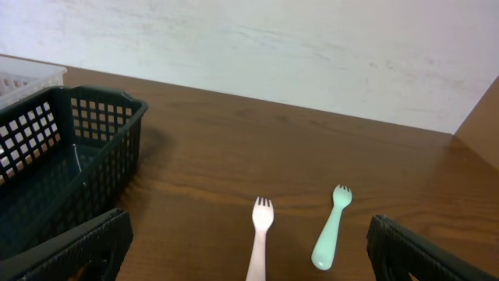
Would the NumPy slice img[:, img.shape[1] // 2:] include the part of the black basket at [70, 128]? No
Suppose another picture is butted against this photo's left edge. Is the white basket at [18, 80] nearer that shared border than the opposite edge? Yes
